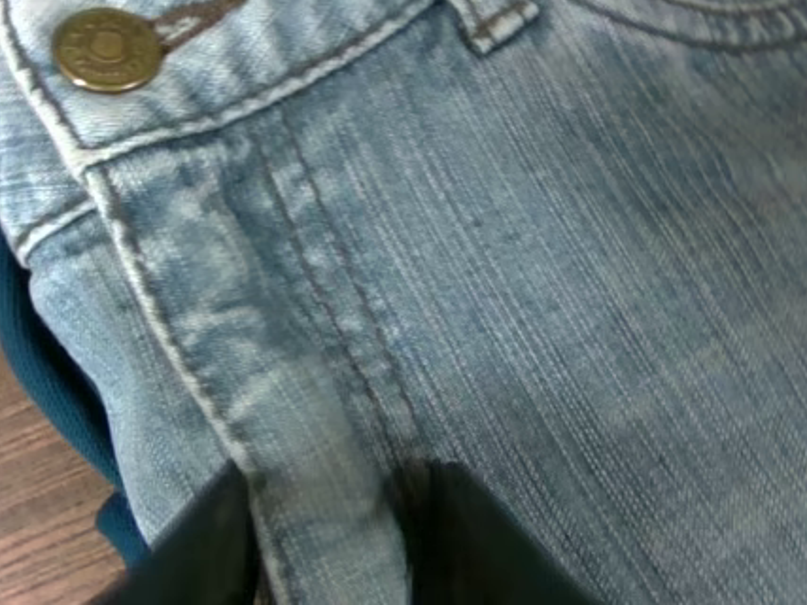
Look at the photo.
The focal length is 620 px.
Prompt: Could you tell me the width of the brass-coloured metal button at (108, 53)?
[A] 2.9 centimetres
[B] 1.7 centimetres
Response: [B]

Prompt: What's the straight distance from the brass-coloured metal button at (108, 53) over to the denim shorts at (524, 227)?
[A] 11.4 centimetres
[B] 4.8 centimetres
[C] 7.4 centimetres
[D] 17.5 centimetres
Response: [C]

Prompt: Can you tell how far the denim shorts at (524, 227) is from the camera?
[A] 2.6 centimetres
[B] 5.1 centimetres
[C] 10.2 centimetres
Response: [C]

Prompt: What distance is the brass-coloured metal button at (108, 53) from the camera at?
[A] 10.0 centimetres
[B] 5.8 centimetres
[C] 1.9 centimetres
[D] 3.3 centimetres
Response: [A]

